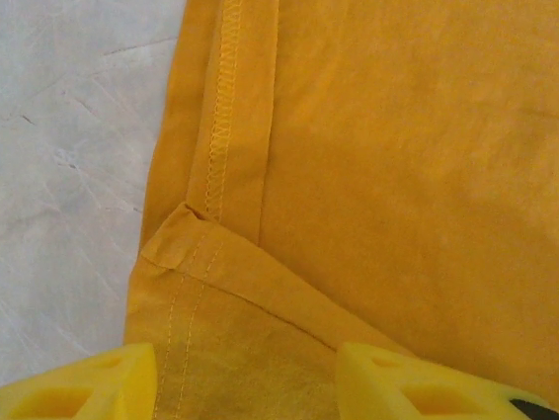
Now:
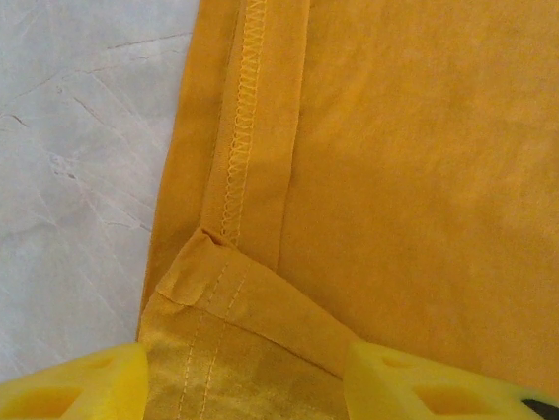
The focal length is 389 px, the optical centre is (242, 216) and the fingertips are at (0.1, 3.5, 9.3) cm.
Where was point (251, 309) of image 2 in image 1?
[228, 272]
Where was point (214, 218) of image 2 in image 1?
[198, 197]
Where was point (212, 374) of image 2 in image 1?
[192, 329]
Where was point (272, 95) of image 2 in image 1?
[248, 86]
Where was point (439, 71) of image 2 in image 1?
[404, 59]
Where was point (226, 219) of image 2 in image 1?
[209, 198]
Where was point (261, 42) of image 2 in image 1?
[237, 40]
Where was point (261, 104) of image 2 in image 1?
[238, 94]
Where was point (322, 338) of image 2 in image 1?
[296, 300]
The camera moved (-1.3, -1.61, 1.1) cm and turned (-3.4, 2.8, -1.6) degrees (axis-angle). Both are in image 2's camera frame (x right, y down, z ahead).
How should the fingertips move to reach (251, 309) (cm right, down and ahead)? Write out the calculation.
Match in image 1: (228, 272)
Lens distortion: small
Without the rotation = (228, 272) rotated by (3.4, -2.8, 1.6) degrees = (208, 248)
Disparity in y = 248 - 309 = -61 px
Pixels from centre = 248 - 216 = 32 px
Depth = (focal length · move down - pixels from centre · move ahead) / disparity = (389 · (-1.61) - 32 · 1.1) / (-61) = (-626.29 - 35.2) / (-61) = -661.49 / (-61) = 10.8 cm
Right of the camera = (x - centre x) · depth / focal length = (251 - 242) · 10.8 / 389 = 0.2 cm
Down from the camera = (y - centre y) · depth / focal length = (309 - 216) · 10.8 / 389 = 2.6 cm
Offset = (right, down, depth) - fingertips = (0.2, 2.6, 10.8) - (0.1, 3.5, 9.3) = (0.1, -0.9, 1.5) cm
Between the fingers? no
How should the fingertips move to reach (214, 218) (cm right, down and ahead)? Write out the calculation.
Match in image 1: (198, 197)
Lens distortion: small
Without the rotation = (198, 197) rotated by (3.4, -2.8, 1.6) degrees = (179, 172)
Disparity in y = 172 - 218 = -46 px
Pixels from centre = 172 - 216 = -44 px
Depth = (focal length · move down - pixels from centre · move ahead) / disparity = (389 · (-1.61) - (-44) · 1.1) / (-46) = (-626.29 - (-48.4)) / (-46) = -577.89 / (-46) = 12.6 cm
Right of the camera = (x - centre x) · depth / focal length = (214 - 242) · 12.6 / 389 = -0.9 cm
Down from the camera = (y - centre y) · depth / focal length = (218 - 216) · 12.6 / 389 = 0.1 cm
Offset = (right, down, depth) - fingertips = (-0.9, 0.1, 12.6) - (0.1, 3.5, 9.3) = (-1.0, -3.4, 3.3) cm
Between the fingers? no
